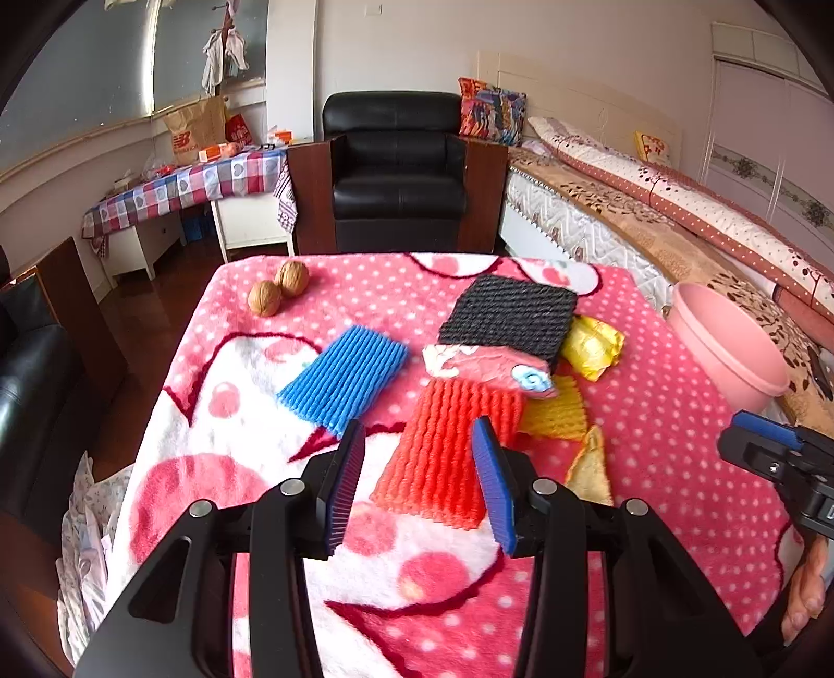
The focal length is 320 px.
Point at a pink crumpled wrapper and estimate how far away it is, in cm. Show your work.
Position in the image: (484, 365)
Edges: (485, 383), (492, 346)
Span in the image = √((492 - 485)² + (383 - 346)²) = 38 px
Physical span ≈ 2.3 cm
Distance from the camera = focal length · physical span / span in the image = 320 · 2.3 / 38 = 19.4 cm
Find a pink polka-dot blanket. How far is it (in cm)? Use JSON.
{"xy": [672, 417], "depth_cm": 20.5}
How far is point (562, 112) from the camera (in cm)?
144.1
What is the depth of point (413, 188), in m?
1.214
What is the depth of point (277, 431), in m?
0.188
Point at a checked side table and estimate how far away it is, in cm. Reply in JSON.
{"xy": [182, 188], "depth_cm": 102.3}
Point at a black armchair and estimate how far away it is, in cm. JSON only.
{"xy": [398, 167], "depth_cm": 138.6}
